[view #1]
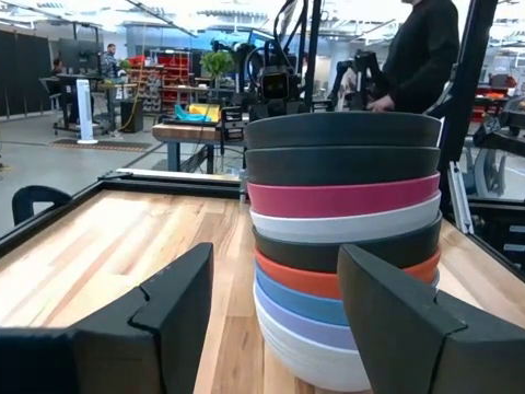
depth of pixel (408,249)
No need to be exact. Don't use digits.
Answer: twenty-two centimetres
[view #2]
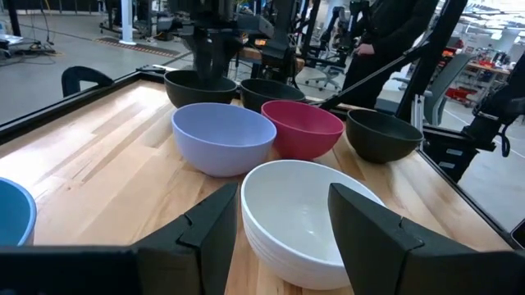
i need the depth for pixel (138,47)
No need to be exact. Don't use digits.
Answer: four hundred seventy-five centimetres
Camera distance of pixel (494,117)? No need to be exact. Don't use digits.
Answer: seventy-two centimetres
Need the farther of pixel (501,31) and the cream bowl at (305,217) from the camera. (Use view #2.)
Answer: pixel (501,31)
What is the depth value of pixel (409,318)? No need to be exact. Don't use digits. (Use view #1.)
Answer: seven centimetres
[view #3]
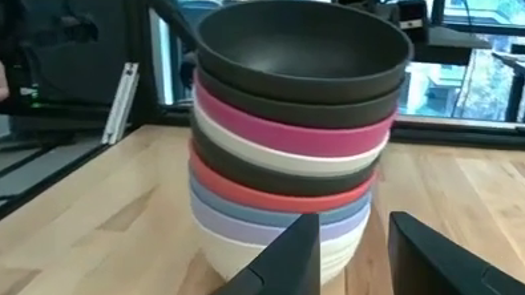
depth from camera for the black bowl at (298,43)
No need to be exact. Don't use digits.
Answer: thirty-six centimetres
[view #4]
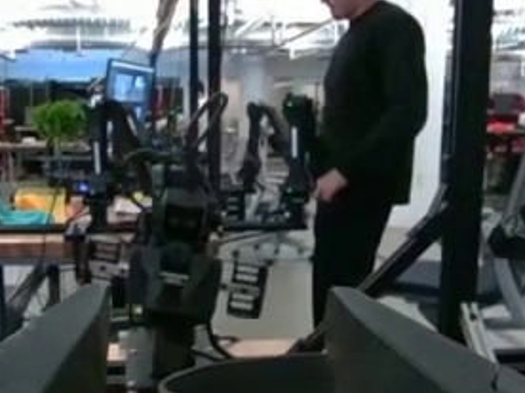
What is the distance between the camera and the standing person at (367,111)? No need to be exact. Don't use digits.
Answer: one hundred ninety-five centimetres
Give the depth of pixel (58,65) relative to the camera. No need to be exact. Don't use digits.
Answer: five hundred thirty-eight centimetres
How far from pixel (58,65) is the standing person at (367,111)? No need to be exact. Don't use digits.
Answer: four hundred sixteen centimetres
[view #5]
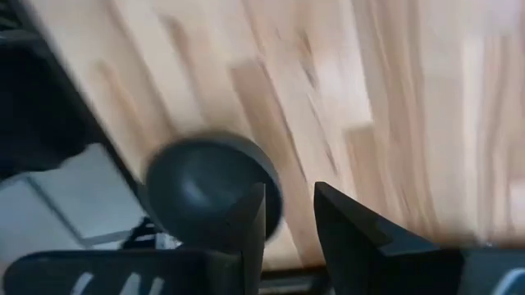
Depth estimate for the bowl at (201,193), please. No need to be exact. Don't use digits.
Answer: thirty-two centimetres
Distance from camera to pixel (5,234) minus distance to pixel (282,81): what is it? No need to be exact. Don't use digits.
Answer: one hundred fifteen centimetres
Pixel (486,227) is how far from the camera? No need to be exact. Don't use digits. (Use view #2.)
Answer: forty-one centimetres
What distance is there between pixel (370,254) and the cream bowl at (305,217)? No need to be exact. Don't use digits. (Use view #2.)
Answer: twenty-six centimetres
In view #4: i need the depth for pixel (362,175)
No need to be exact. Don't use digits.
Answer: one hundred ninety-one centimetres
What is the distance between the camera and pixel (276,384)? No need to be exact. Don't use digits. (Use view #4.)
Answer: thirty-eight centimetres
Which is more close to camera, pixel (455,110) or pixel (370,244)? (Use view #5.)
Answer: pixel (370,244)
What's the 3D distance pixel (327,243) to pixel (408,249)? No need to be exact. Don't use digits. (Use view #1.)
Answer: five centimetres
